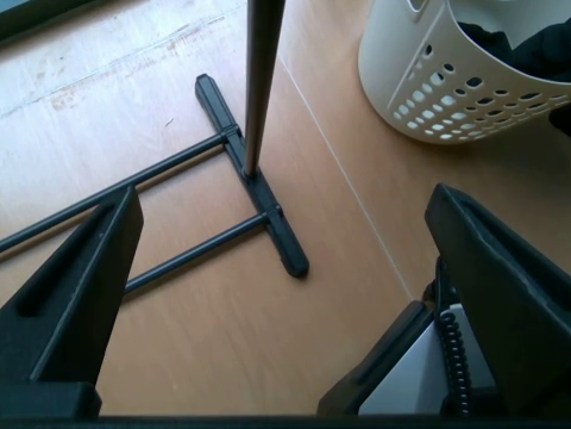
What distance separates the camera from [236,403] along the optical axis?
64.4 cm

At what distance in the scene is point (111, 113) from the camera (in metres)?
0.71

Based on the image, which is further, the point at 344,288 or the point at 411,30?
the point at 344,288

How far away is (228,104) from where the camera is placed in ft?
2.45

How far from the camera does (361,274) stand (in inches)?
27.77

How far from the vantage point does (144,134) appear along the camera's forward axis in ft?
2.33

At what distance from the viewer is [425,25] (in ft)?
1.56

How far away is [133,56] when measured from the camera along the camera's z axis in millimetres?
742

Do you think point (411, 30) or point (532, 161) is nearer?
point (411, 30)

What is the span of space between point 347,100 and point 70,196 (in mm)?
553

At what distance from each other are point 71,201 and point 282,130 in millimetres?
410

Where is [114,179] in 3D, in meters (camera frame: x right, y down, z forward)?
(-0.307, -0.063, 0.679)

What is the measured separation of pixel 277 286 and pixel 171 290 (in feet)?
0.61

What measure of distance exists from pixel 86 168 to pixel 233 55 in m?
0.35

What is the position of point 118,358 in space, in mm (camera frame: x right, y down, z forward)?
(-279, 239, 628)

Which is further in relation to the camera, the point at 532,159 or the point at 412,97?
the point at 532,159

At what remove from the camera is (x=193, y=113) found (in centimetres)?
73.5

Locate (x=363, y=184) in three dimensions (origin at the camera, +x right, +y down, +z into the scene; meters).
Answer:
(0.144, -0.058, 0.746)

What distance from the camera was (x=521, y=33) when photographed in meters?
0.75

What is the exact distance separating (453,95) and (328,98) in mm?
291

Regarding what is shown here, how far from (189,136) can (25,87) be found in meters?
0.33
